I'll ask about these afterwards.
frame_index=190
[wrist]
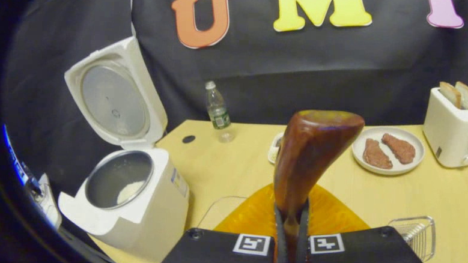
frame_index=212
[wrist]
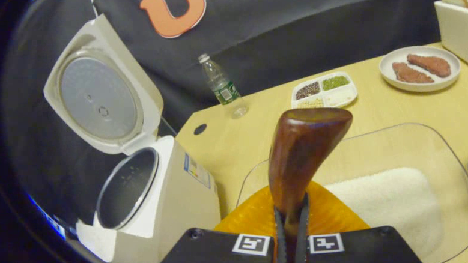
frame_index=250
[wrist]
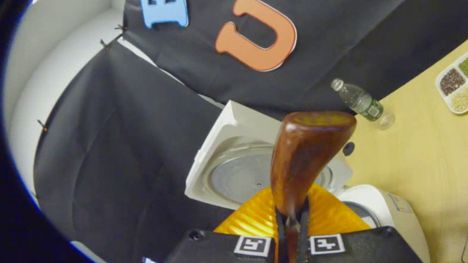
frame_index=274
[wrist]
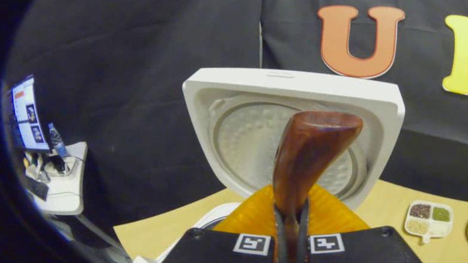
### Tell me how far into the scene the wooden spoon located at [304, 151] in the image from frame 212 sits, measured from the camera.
Roughly 78 millimeters.

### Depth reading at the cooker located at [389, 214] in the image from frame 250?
About 168 millimeters.

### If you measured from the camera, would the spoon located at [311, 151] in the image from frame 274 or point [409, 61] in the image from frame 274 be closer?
The spoon located at [311, 151] in the image from frame 274.

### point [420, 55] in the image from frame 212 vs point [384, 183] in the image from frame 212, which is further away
That would be point [420, 55] in the image from frame 212.

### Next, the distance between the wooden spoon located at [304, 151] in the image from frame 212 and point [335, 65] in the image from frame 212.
Best guess: 614 millimeters.

